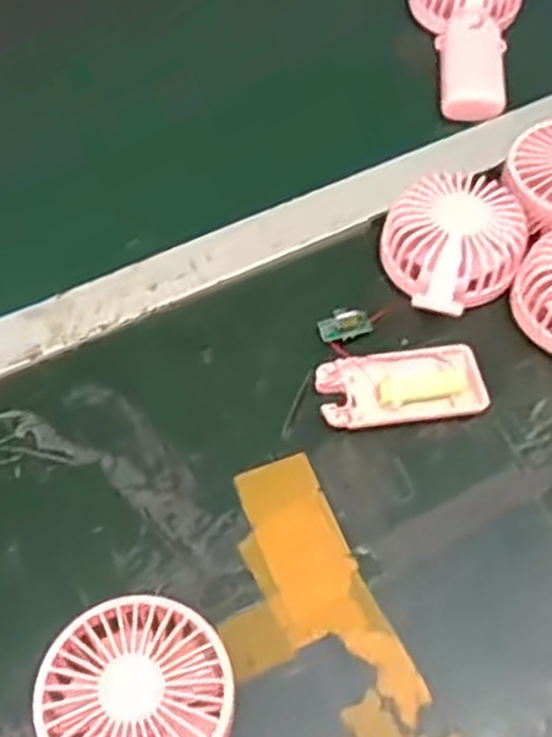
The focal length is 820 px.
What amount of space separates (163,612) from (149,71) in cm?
81.4

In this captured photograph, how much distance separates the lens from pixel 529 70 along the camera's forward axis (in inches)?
36.12

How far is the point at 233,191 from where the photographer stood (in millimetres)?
1098

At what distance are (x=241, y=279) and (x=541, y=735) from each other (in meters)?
0.308

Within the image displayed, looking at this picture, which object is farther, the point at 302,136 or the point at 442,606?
the point at 302,136

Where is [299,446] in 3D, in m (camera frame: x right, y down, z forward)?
(0.013, 0.045, 0.475)

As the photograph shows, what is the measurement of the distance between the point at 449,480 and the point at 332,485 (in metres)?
0.066

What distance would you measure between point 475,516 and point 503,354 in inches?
4.48

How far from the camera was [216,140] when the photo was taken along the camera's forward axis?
3.504ft

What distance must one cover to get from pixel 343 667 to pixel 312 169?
77.8 centimetres

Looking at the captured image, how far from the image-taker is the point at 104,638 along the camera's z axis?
375mm

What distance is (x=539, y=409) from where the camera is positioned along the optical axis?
0.499m

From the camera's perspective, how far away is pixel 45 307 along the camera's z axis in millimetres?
513

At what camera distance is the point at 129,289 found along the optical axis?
0.525 meters

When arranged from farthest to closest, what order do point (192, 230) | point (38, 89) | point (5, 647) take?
point (192, 230) → point (38, 89) → point (5, 647)

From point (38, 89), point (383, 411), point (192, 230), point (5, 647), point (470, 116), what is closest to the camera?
point (5, 647)

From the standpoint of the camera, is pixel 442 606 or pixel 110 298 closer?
pixel 442 606

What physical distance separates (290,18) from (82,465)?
0.711 meters

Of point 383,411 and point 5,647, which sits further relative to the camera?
point 383,411

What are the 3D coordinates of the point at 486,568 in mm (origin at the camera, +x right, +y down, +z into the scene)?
(110, 106, 443)

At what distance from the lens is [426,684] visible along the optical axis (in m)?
0.408

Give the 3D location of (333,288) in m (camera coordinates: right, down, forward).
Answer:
(0.037, -0.053, 0.545)

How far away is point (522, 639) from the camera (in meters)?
0.422
